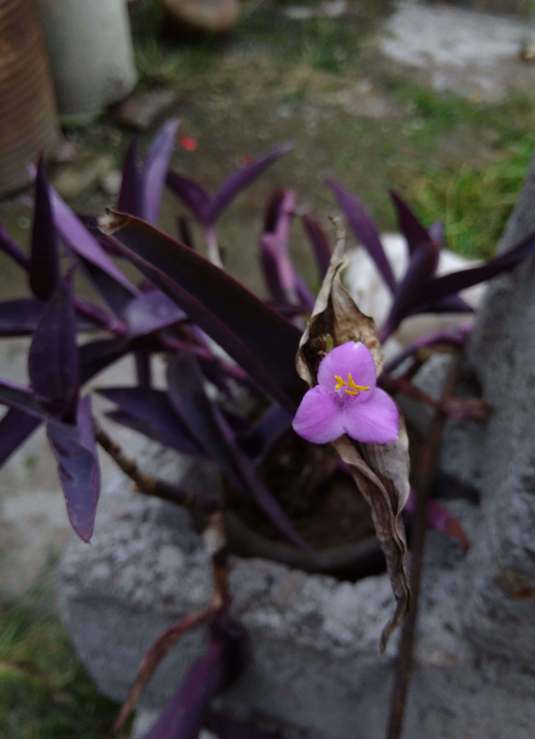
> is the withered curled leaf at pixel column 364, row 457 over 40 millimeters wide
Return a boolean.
False
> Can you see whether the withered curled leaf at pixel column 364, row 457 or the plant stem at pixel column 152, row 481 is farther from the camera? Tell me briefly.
The plant stem, I'd say.
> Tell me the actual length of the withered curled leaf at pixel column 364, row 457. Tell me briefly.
Around 92 millimeters, longest side.
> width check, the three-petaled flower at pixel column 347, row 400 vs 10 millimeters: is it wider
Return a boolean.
True
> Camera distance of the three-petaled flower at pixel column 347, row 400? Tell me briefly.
202 millimeters.
